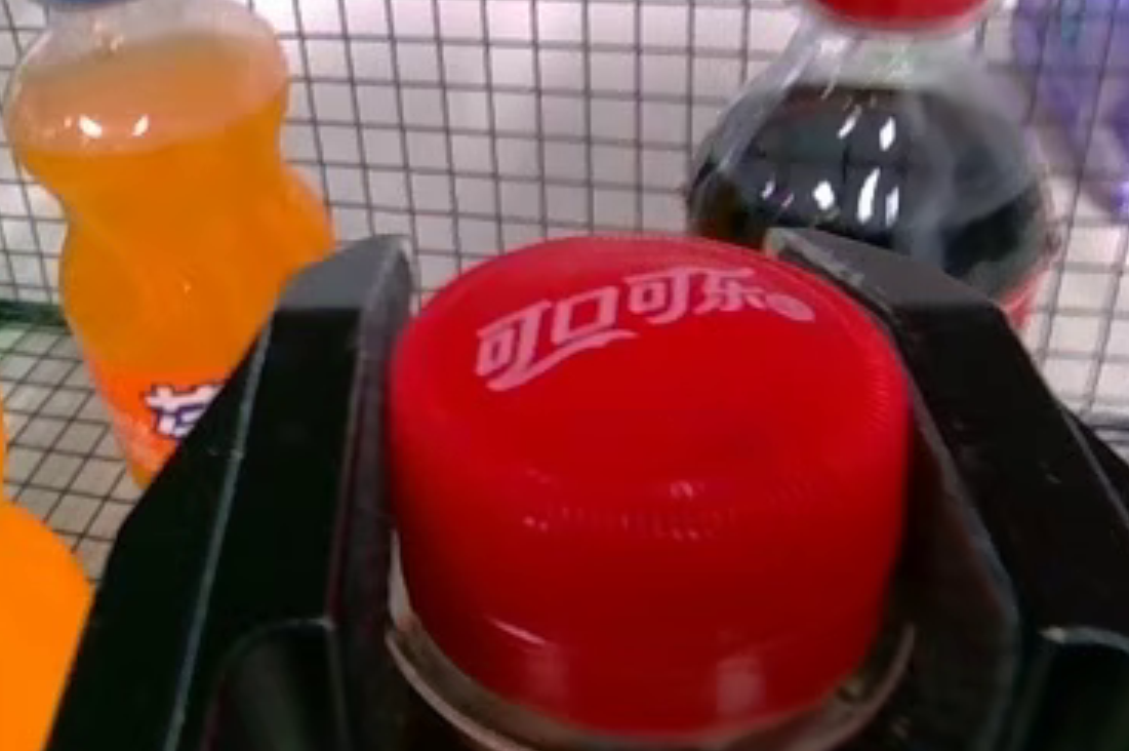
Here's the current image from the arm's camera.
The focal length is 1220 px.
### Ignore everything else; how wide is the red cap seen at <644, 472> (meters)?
0.029 meters.

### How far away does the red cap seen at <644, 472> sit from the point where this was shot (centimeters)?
6.5 centimeters.

